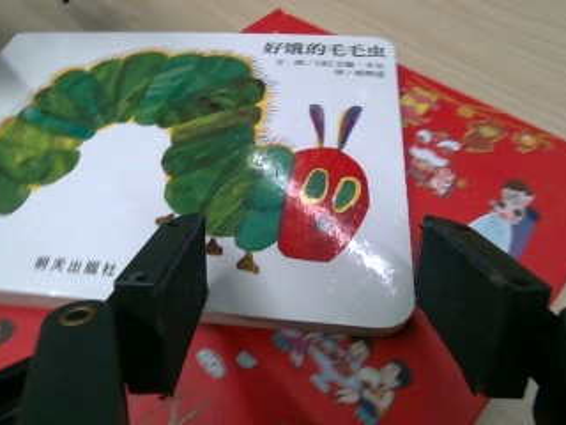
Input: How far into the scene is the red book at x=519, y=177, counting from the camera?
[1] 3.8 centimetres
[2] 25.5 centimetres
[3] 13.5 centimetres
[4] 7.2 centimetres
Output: 3
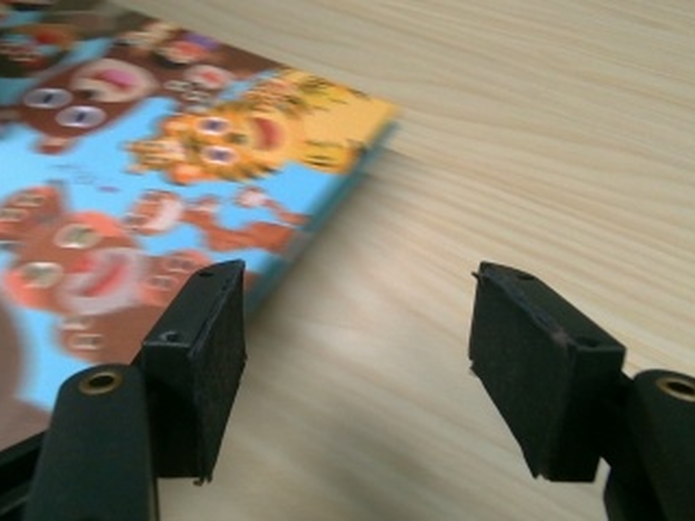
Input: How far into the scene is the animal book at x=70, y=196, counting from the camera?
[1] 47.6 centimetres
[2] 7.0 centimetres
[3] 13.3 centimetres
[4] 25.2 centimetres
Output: 3
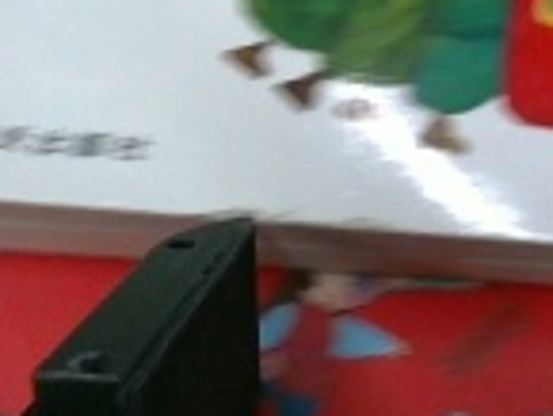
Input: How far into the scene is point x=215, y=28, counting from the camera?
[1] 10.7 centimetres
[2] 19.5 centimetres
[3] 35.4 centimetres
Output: 1
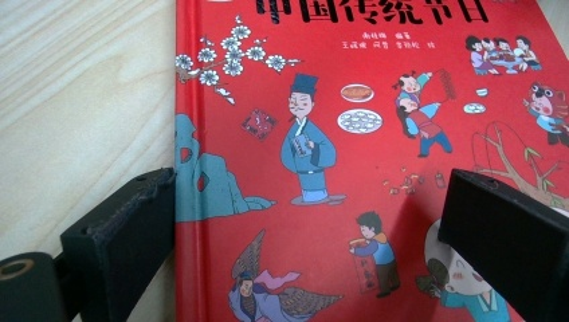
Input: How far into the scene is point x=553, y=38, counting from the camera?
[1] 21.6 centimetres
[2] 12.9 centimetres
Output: 2
